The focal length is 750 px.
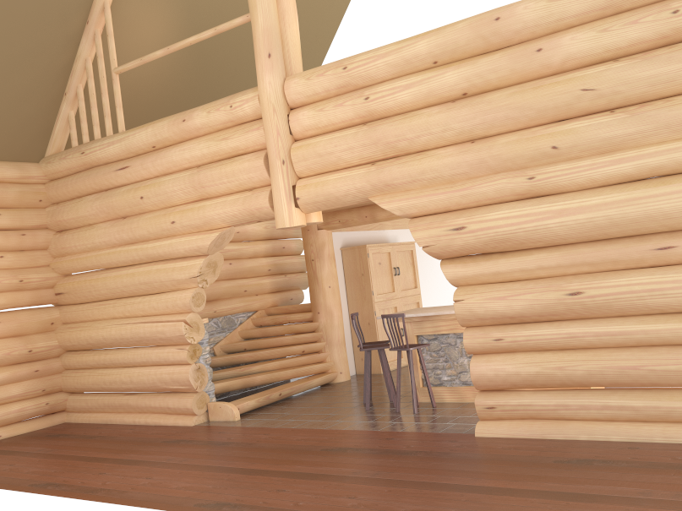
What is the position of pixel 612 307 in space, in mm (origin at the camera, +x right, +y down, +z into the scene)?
(2625, 500, 7283)

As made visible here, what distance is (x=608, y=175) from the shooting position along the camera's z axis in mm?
7291

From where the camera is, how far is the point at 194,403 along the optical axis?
424 inches

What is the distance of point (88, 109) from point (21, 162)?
1.42 metres

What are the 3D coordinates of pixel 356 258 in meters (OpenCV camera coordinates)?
(0.28, 0.06, 14.00)

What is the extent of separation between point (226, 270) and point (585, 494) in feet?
28.3

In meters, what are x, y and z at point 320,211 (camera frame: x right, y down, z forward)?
(-0.27, -0.58, 9.95)

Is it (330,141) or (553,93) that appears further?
(330,141)

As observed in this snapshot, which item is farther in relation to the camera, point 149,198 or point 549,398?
point 149,198

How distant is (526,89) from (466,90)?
0.73 metres

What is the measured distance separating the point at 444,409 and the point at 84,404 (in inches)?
241

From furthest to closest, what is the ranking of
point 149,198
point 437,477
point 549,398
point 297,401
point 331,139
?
point 297,401
point 149,198
point 331,139
point 549,398
point 437,477

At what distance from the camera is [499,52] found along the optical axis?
7.95 metres

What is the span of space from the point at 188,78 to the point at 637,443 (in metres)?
10.3

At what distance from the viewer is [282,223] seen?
9479mm

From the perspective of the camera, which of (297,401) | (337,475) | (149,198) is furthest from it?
(297,401)

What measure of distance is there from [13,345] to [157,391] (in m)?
2.55

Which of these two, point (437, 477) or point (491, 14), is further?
point (491, 14)

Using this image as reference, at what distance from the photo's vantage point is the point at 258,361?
13024 millimetres

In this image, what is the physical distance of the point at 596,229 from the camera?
733cm

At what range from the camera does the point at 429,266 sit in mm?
16958

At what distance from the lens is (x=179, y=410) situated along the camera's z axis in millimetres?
10905

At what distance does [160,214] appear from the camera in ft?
36.0
